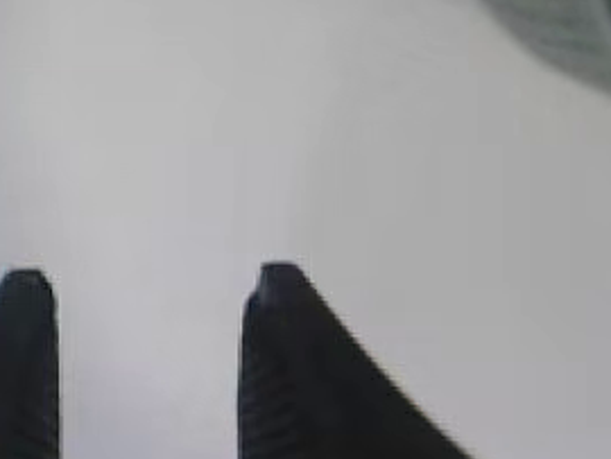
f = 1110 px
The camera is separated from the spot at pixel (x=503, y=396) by 12.1 inches.
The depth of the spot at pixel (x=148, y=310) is 11.3 inches.
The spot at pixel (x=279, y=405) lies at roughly 3.9 inches from the camera.
